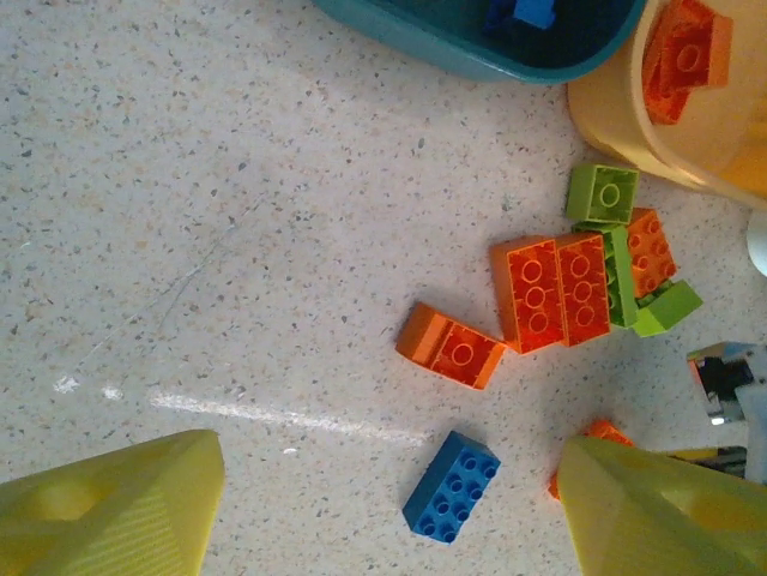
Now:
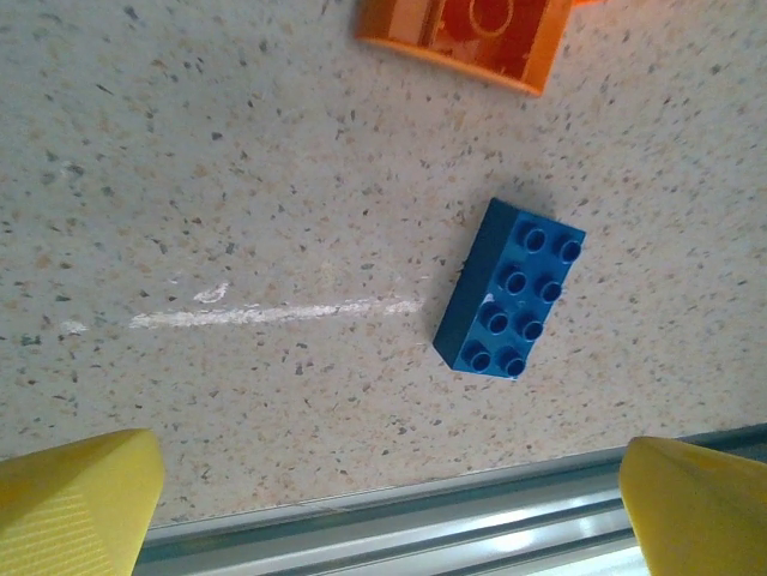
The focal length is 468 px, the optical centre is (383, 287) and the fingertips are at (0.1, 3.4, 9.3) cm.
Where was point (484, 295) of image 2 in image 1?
[437, 489]
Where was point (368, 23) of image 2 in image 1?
[403, 349]
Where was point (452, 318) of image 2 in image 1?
[416, 497]
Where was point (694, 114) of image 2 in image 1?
[573, 399]
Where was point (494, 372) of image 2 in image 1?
[436, 537]
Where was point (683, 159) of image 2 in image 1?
[567, 422]
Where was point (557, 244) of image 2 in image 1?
[483, 466]
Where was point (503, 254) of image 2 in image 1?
[451, 467]
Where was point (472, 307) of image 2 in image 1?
[430, 494]
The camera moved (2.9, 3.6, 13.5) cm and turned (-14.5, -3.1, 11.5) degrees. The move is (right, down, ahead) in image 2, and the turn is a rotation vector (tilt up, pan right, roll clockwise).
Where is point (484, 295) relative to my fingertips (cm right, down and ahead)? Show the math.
Same point in image 1: (437, 489)
Lens distortion: small
Corrected for the turn = (437, 489) rotated by (14.5, 3.1, -11.5) degrees = (484, 346)
Shift in y = 346 - 295 = 51 px
Pixels from centre = 346 - 287 = 59 px
Depth = (focal length * move down - pixels from centre * move ahead) / shift = (468 * 3.6 - 59 * 13.5) / 51 = (1684.8 - 796.5) / 51 = 888.3 / 51 = 17.4 cm
Right of the camera = (x - centre x) * depth / focal length = (484 - 383) * 17.4 / 468 = 3.8 cm
Down from the camera = (y - centre y) * depth / focal length = (295 - 287) * 17.4 / 468 = 0.3 cm
From the fingertips = (right, down, depth) - fingertips = (3.8, 0.3, 17.4) - (0.1, 3.4, 9.3) = (3.7, -3.1, 8.1) cm
Would the fingertips close on that exact spot? no
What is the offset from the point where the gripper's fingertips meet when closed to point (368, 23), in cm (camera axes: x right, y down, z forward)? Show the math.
Same point in image 1: (403, 349)
Lens distortion: small
Corrected for the turn = (403, 349) rotated by (14.5, 3.1, -11.5) degrees = (429, 223)
Shift in y = 223 - 23 = 200 px
Pixels from centre = 223 - 287 = -64 px
Depth = (focal length * move down - pixels from centre * move ahead) / shift = (468 * 3.6 - (-64) * 13.5) / 200 = (1684.8 - (-864)) / 200 = 2548.8 / 200 = 12.7 cm
Right of the camera = (x - centre x) * depth / focal length = (368 - 383) * 12.7 / 468 = -0.4 cm
Down from the camera = (y - centre y) * depth / focal length = (23 - 287) * 12.7 / 468 = -7.2 cm
From the fingertips = (right, down, depth) - fingertips = (-0.4, -7.2, 12.7) - (0.1, 3.4, 9.3) = (-0.5, -10.6, 3.4) cm
Would the fingertips close on that exact spot? no
